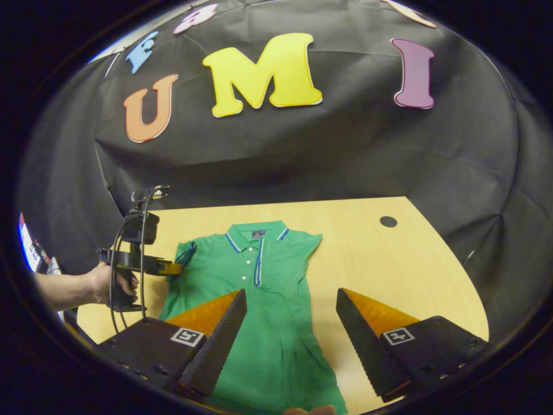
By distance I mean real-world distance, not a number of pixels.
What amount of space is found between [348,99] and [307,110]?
4.86 inches

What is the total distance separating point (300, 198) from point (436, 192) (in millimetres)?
514

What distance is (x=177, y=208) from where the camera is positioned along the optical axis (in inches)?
30.46

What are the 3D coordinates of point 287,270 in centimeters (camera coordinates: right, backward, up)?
(2.1, -36.9, -14.9)

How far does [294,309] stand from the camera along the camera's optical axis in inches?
11.42

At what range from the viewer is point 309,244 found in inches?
16.87

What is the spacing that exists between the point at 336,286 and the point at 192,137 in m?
0.659

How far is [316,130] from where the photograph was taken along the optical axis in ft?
1.602

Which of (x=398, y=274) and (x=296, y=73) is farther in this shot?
(x=296, y=73)

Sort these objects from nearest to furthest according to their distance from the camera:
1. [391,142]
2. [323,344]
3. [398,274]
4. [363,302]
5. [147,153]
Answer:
[363,302], [323,344], [398,274], [391,142], [147,153]

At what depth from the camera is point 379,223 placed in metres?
0.468

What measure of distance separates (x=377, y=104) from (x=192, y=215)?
0.734m

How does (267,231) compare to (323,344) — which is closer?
(323,344)

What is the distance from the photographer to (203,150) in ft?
1.898

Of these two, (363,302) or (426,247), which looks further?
(426,247)

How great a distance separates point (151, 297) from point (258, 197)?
1.715ft

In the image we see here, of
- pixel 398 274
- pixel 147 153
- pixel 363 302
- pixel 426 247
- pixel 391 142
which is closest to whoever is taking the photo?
pixel 363 302

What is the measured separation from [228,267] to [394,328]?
0.386 meters

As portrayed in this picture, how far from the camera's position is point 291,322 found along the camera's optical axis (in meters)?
0.268

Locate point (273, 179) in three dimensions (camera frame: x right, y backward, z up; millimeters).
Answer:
(-9, -622, 108)

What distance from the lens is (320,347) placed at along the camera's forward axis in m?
0.218

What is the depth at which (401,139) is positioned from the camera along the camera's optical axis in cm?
43.8

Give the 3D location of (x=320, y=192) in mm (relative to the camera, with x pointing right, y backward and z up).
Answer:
(152, -626, 61)
